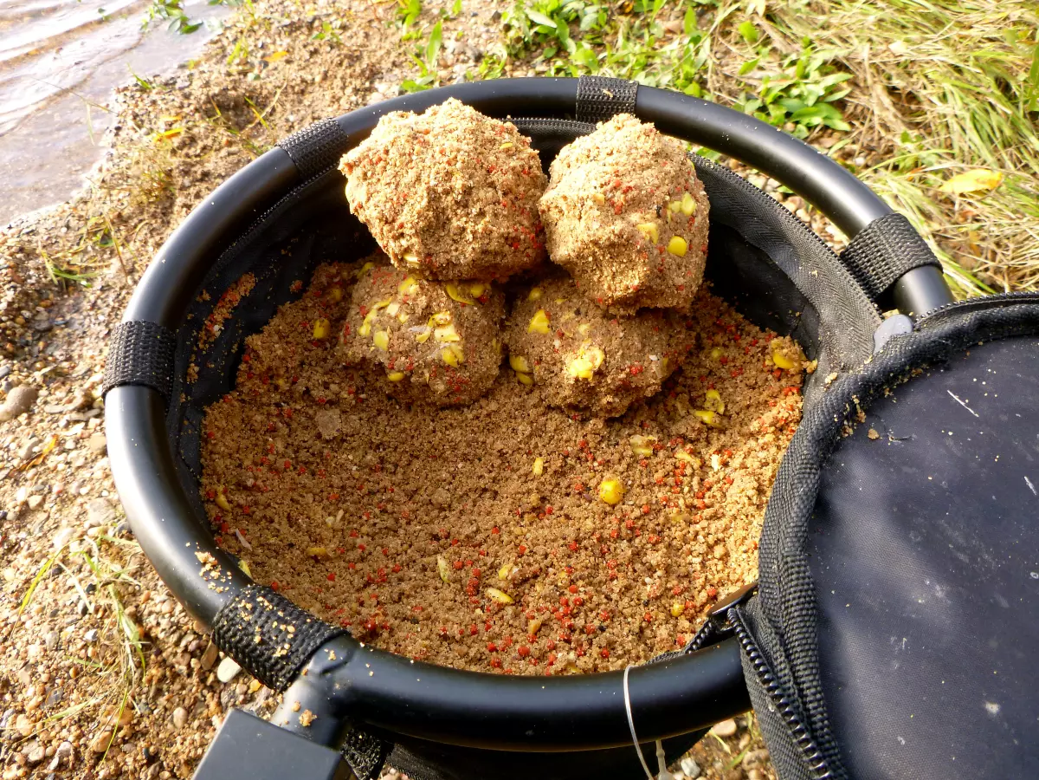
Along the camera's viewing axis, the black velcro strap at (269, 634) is 25.7 cm out.
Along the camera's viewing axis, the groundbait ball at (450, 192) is 35.6 cm out.
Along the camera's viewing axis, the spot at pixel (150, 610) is 41.5 cm out.
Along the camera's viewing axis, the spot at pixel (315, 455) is 39.6 cm out.
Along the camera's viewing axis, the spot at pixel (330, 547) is 36.8 cm out.
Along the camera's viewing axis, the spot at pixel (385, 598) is 35.7 cm out.
